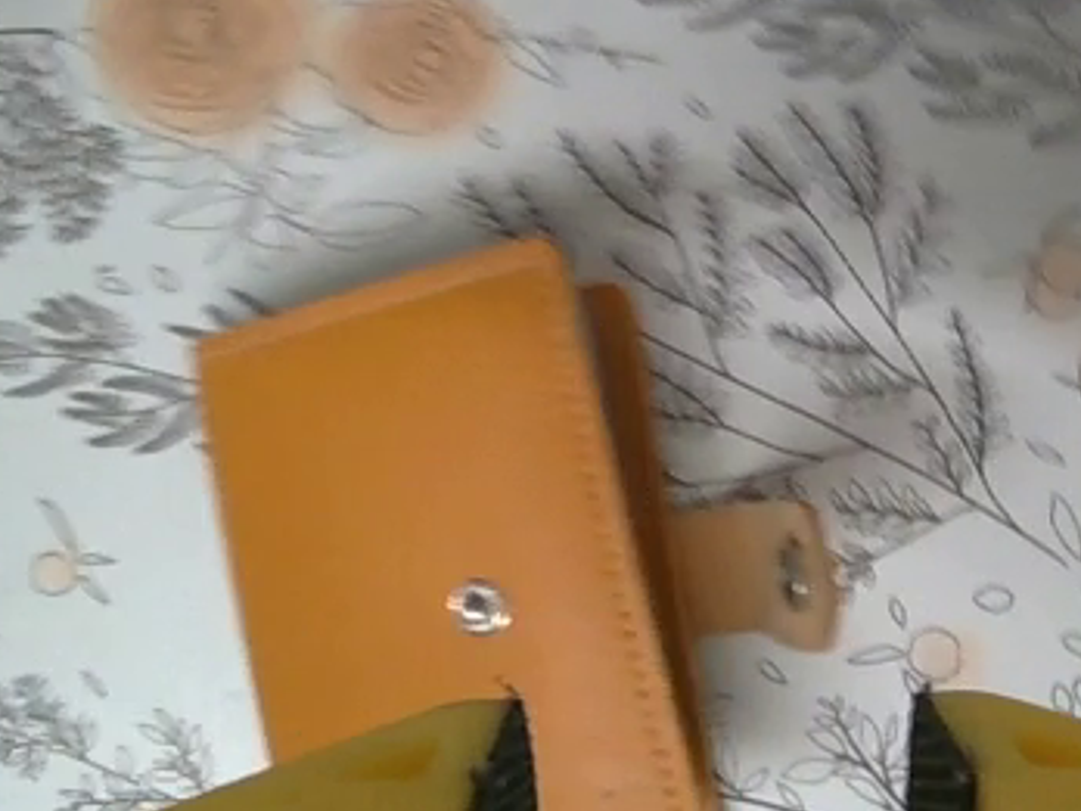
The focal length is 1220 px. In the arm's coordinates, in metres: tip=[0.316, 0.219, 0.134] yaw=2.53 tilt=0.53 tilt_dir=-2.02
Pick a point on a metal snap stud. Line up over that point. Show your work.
Metal snap stud: pixel (479, 610)
Spot straight below the gripper: (774, 574)
Gap right in the picture ≈ -0.044 m
Gap up in the picture ≈ -0.004 m
Picture right, in the arm's axes = (cos(yaw), sin(yaw)) = (cos(2.53), sin(2.53)) = (-0.819, 0.574)
Picture up, in the arm's axes = (-sin(yaw), cos(yaw)) = (-0.574, -0.819)
Move = gap right × picture right + gap up × picture up = -0.044 × (-0.819, 0.574) + (-0.004) × (-0.574, -0.819) = (0.038, -0.022) m
Target = tip + move = (0.316, 0.219) + (0.038, -0.022) = (0.354, 0.197) m
Length of the move = √(0.038² + (-0.022)²) = 0.044 m
Already lined up (within 0.02 m)? 0.044 ≥ 0.02, so no
